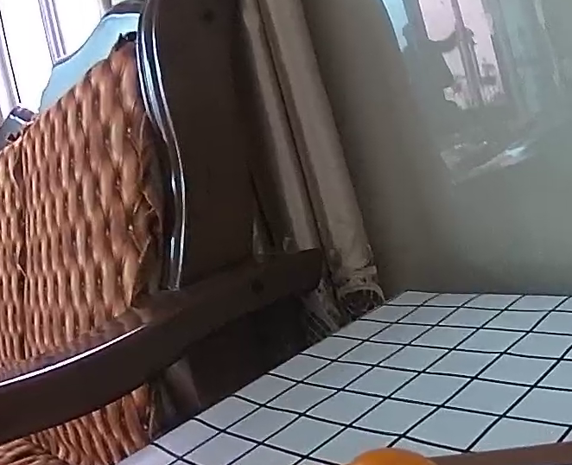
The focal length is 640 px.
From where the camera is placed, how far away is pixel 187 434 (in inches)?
18.36

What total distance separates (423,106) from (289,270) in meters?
0.213

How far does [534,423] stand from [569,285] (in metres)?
0.249

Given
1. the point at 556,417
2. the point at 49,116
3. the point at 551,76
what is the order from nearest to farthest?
the point at 556,417 < the point at 551,76 < the point at 49,116

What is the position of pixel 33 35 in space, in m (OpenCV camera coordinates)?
(-0.672, -0.532, 1.557)

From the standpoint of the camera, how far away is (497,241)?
1.963 feet

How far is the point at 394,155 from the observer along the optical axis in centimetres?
66.8

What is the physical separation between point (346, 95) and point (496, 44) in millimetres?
195

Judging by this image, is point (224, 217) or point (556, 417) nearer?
point (556, 417)

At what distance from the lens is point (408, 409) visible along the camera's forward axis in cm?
40.2

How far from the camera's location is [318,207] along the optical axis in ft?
2.321

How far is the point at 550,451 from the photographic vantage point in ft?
0.750

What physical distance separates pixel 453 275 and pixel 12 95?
1604 mm

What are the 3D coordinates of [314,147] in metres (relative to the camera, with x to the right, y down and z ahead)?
(0.029, -0.092, 0.692)

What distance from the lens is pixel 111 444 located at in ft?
2.461

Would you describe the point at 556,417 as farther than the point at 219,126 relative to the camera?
No

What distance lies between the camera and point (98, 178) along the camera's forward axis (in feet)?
2.427

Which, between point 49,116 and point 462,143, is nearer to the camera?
point 462,143

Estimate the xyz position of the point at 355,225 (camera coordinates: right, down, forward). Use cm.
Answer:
(7.5, -0.8, 70.2)

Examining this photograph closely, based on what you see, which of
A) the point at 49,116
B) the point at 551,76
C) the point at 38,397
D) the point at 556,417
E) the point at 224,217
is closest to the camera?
the point at 556,417

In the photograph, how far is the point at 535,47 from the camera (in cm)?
51.6

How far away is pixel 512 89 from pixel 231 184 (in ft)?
0.982

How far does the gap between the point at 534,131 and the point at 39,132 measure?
720 millimetres
